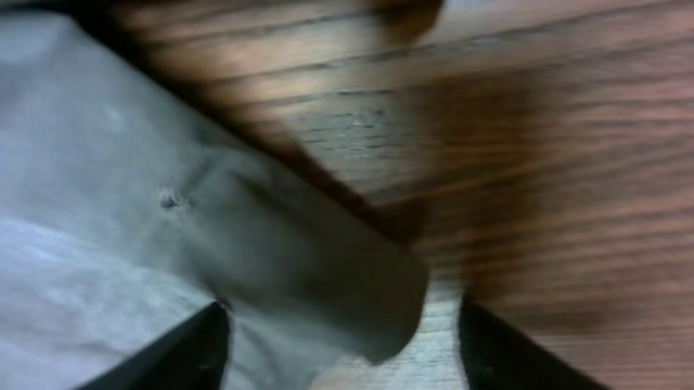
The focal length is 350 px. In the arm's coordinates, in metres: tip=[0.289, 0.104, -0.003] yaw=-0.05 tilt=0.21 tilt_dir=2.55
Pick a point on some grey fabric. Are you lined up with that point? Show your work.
Grey fabric: at (159, 221)
Going straight down, the gripper lands at: (348, 305)
Offset right in the image ≈ -0.058 m
Offset up in the image ≈ 0.022 m
Image right, in the arm's axes = (cos(yaw), sin(yaw)) = (cos(-0.05), sin(-0.05)) = (0.999, -0.050)
Image up, in the arm's axes = (-sin(yaw), cos(yaw)) = (0.050, 0.999)
Move = offset right × image right + offset up × image up = -0.058 × (0.999, -0.050) + 0.022 × (0.050, 0.999) = (-0.057, 0.025) m
New position = tip + move = (0.289, 0.104) + (-0.057, 0.025) = (0.232, 0.129) m
Distance to move = √((-0.057)² + 0.025²) = 0.062 m
Lined up (within 0.02 m)? 0.062 ≥ 0.02, so no
